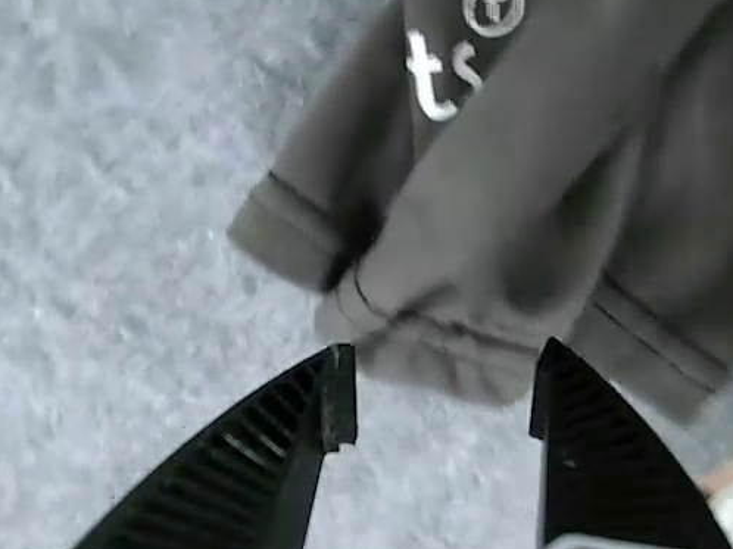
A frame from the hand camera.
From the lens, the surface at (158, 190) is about 190 mm away.
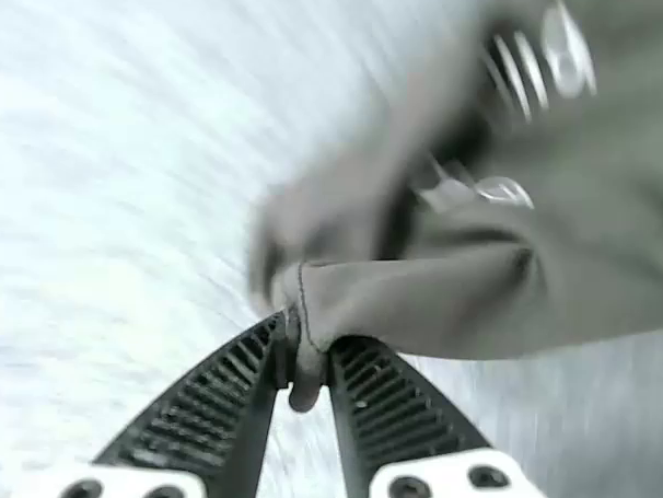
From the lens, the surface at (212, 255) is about 246 mm away.
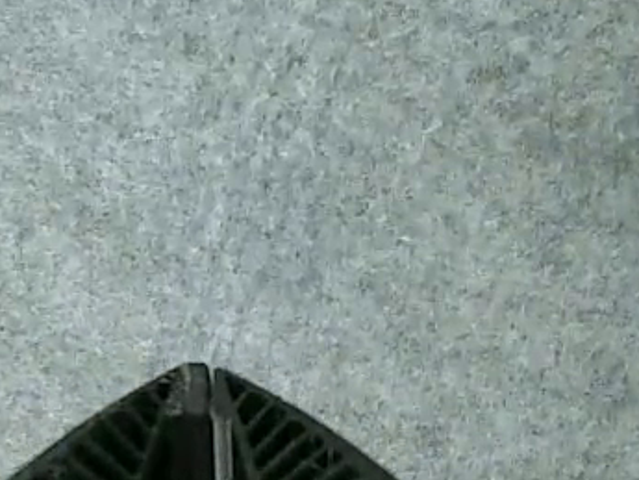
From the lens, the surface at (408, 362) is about 267 mm away.
